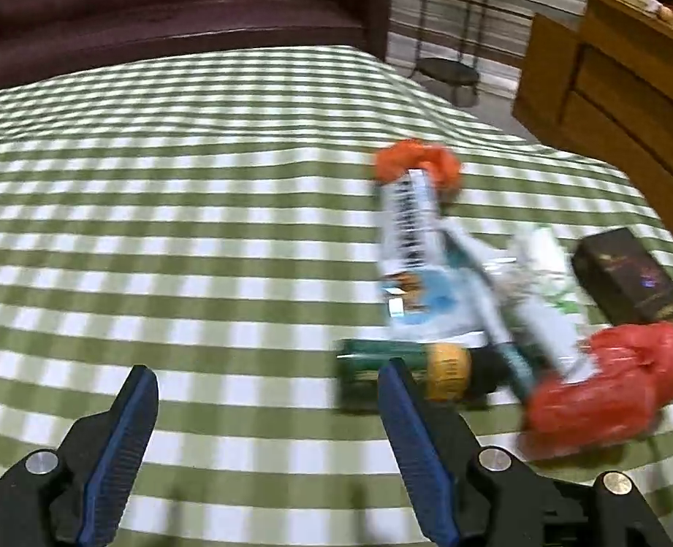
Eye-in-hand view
Between the red plastic bag at <611, 391> and the orange crumple at <418, 164>, the object deeper in the scene is the orange crumple.
In camera coordinates, the green-checked table at <40, 246> has a depth of 22.2 centimetres.
The spot at <293, 360> has a depth from the camera of 19.3 centimetres.
The dark book at <633, 282> lies at roughly 21.5 centimetres from the camera.
The spot at <374, 478> is at a depth of 16.0 centimetres.
From the viewpoint of this photo, the spot at <442, 437> is 8.7 centimetres away.
